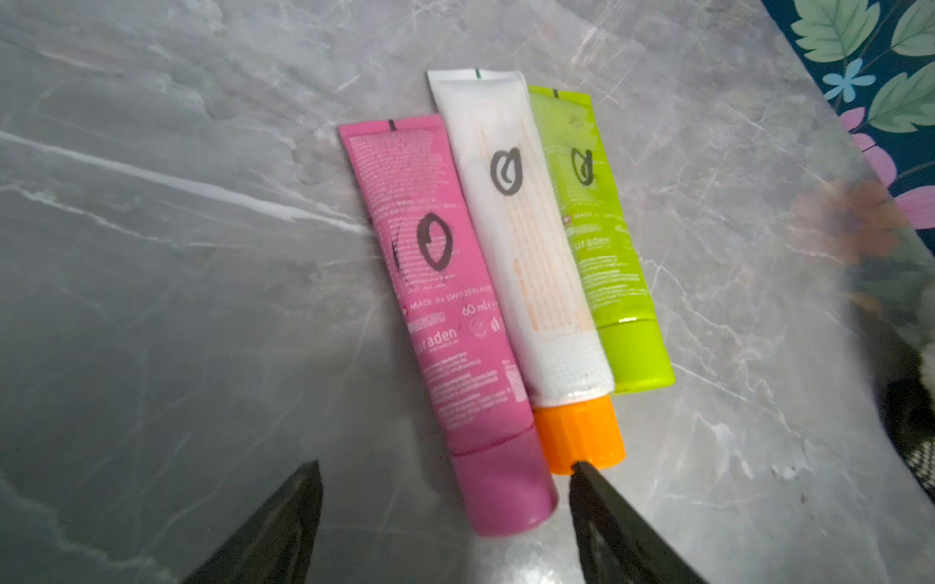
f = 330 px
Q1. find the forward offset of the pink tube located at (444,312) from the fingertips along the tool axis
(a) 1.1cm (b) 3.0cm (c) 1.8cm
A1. b

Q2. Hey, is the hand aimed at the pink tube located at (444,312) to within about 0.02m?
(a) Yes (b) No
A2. b

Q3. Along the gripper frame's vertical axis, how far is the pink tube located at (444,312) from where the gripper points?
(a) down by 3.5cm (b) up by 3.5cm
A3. b

